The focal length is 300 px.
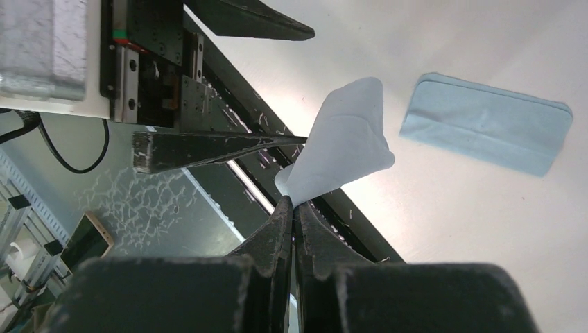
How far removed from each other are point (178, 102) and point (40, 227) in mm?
663

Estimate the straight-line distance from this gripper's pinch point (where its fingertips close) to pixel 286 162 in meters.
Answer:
0.23

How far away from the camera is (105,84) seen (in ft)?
0.48

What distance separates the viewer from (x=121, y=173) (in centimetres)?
48.9

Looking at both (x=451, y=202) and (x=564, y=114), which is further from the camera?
(x=451, y=202)

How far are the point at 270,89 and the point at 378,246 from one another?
233 mm

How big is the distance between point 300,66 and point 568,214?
30.5 cm

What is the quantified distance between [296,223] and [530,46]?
287 millimetres

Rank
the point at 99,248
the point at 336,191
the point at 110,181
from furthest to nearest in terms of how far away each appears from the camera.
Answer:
the point at 99,248
the point at 110,181
the point at 336,191

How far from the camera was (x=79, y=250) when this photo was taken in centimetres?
57.0

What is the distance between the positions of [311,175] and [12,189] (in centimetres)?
78.2

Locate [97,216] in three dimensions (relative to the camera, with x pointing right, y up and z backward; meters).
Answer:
(-0.364, -0.090, -0.540)

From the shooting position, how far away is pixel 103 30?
0.463 ft

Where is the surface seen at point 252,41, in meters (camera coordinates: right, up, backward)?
(-0.054, 0.150, -0.357)

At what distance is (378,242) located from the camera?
0.36m

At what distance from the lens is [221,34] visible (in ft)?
0.75

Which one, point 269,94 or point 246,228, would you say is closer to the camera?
point 269,94

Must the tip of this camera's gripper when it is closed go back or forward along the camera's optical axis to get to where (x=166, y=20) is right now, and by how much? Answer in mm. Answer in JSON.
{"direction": "forward", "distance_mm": 21}

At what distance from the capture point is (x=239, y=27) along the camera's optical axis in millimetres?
211

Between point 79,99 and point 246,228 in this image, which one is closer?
point 79,99

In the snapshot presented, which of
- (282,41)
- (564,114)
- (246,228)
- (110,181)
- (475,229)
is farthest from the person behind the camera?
(110,181)

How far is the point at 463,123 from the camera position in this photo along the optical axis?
11.51 inches

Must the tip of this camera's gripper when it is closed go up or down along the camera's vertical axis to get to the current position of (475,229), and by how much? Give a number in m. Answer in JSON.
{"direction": "down", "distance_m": 0.050}

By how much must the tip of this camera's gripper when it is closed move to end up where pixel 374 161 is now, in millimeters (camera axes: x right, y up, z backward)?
(49, 20, -31)

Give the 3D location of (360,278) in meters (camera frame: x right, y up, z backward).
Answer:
(0.007, -0.012, -0.033)

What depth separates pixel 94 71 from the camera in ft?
0.46

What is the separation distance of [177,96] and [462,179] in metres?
0.28
